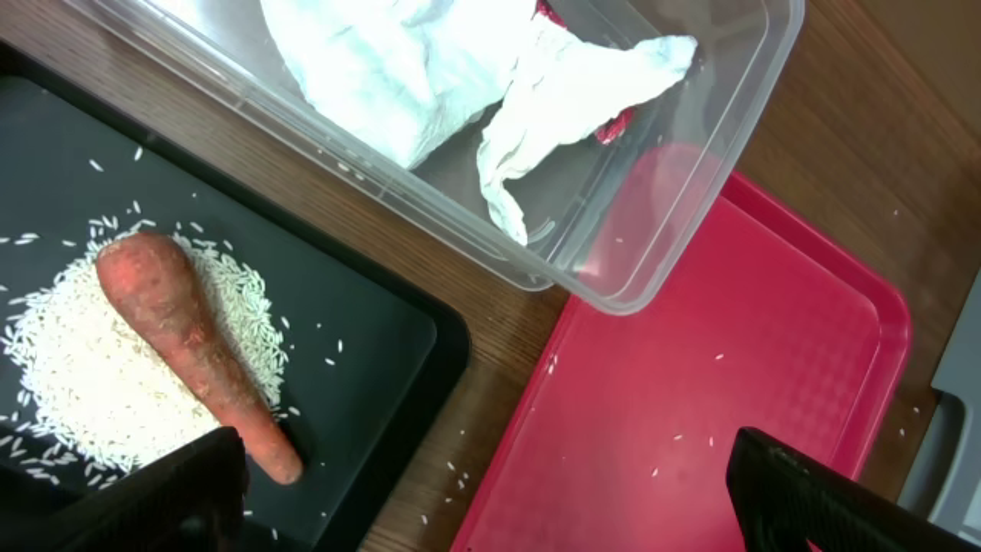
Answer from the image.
In the photo, the black tray seen at (x=370, y=399) is found to the left of the gripper.
To be level with the red tray seen at (x=764, y=345), the gripper must still advance 24 centimeters.
For the fingertips to be even with the black tray seen at (x=370, y=399), the arm must advance 16 centimeters.
Relative to the gripper, the red tray seen at (x=764, y=345) is on the right.
To be in line with the rice seen at (x=111, y=396), the fingertips should slide 19 centimeters left.
Counting only the direction the gripper points, the rice seen at (x=111, y=396) is ahead of the jaw tips by 12 centimeters.
